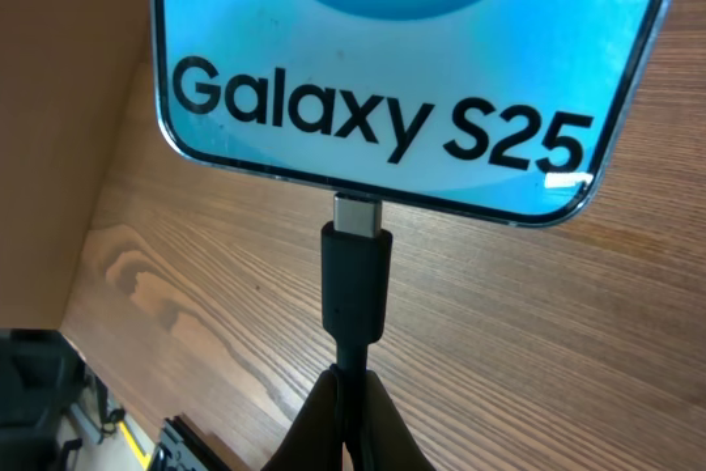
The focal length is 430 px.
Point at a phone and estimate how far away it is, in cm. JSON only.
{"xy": [439, 105], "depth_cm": 5.8}
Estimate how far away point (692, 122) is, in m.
0.277
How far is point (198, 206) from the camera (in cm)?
58.0
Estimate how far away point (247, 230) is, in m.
0.513
